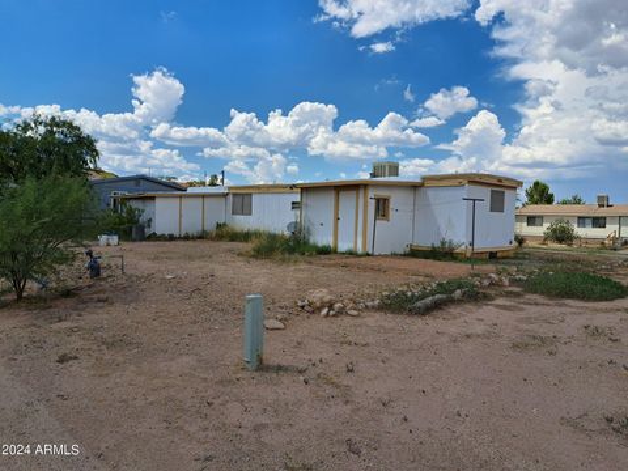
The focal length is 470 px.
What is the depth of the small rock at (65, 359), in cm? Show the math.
Edges: (55, 361), (77, 355)
Actual span ≈ 22.5 cm
Span in the image = √((77 − 55)² + (361 − 355)²) = 23 px
Distance = focal length × actual span ÷ span in the image = 470 × 22.5 ÷ 23 = 459.8 cm
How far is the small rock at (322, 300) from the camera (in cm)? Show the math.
Edges: (306, 298), (335, 298)
Actual span ≈ 42.6 cm
Span in the image = 335 − 306 = 29 px
Distance = focal length × actual span ÷ span in the image = 470 × 42.6 ÷ 29 = 690.4 cm
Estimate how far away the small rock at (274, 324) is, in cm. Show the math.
Edges: (264, 325), (284, 324)
Actual span ≈ 25.6 cm
Span in the image = √((284 − 264)² + (325 − 324)²) = 20 px
Distance = focal length × actual span ÷ span in the image = 470 × 25.6 ÷ 20 = 601.6 cm
